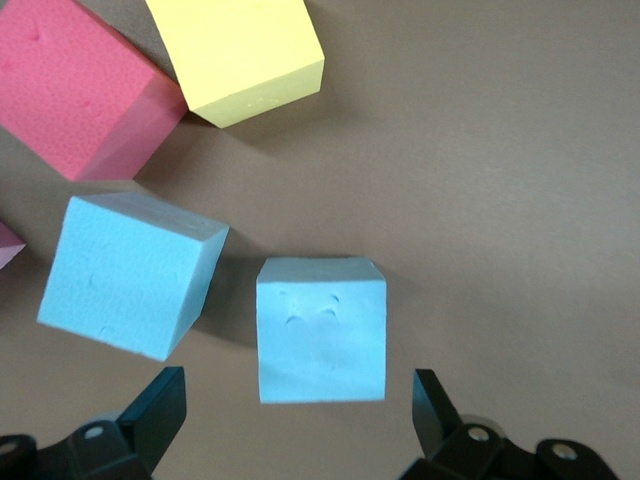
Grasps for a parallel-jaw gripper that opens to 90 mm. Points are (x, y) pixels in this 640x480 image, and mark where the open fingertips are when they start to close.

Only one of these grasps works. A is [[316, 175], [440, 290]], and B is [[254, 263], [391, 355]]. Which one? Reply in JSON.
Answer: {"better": "B", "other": "slips"}

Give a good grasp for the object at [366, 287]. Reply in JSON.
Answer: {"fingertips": [[243, 321], [393, 318]]}

